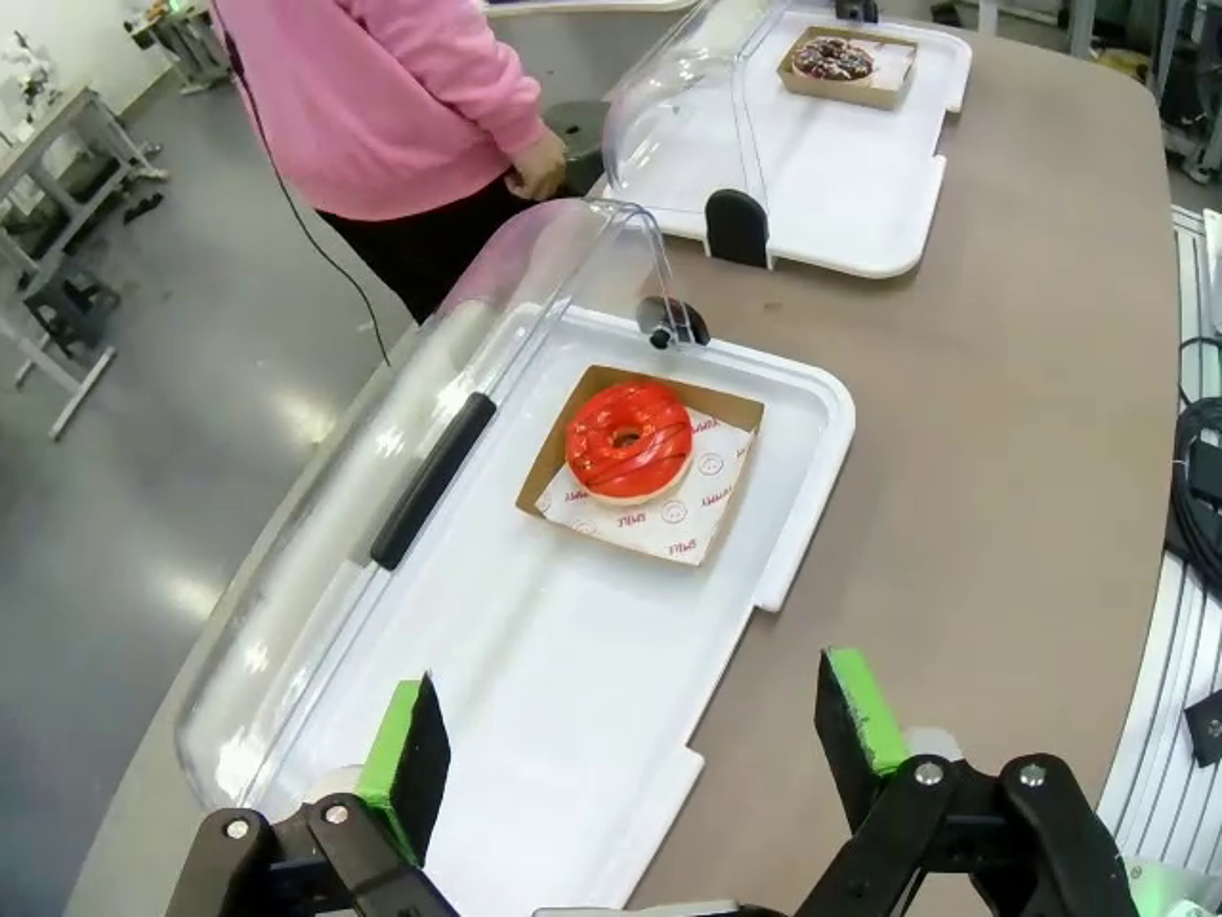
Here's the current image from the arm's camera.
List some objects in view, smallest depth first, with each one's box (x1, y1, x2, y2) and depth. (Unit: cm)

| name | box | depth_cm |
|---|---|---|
| clear plastic lid | [176, 201, 693, 808] | 30.3 |
| white plastic tray | [258, 308, 855, 917] | 44.0 |
| black cable coil | [1170, 397, 1222, 596] | 48.2 |
| brown cardboard box | [516, 365, 764, 522] | 48.7 |
| red frosted donut | [565, 382, 693, 504] | 49.2 |
| white plastic tray | [607, 11, 972, 279] | 59.2 |
| brown cardboard box | [777, 27, 918, 109] | 61.4 |
| clear plastic lid | [603, 0, 827, 214] | 62.6 |
| chocolate sprinkle donut | [792, 36, 874, 82] | 65.0 |

